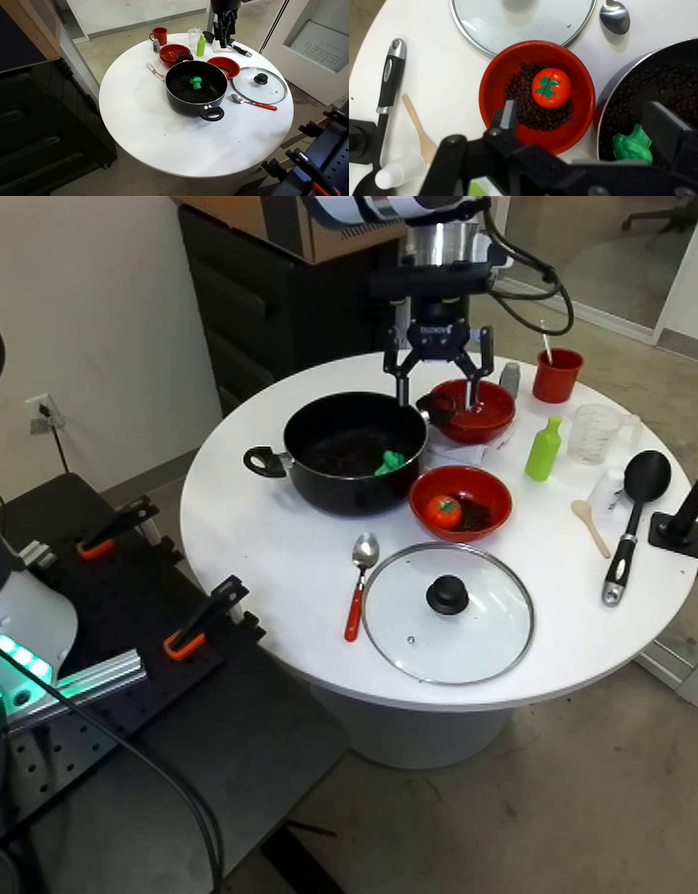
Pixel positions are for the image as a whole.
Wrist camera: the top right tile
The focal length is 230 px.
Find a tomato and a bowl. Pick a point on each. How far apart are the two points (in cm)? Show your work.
Tomato: at (558, 93), depth ≈ 32.2 cm
Bowl: at (493, 89), depth ≈ 35.4 cm
Offset across the image ≈ 9.8 cm
Depth offset = 35.4 - 32.2 = 3.2 cm
Straight-line distance = sqrt(offset across the image^2 + depth offset^2) = sqrt(9.8^2 + 3.2^2) = 10.3 cm
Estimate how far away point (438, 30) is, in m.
0.404
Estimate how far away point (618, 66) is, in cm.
35.7
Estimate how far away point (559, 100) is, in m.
0.324
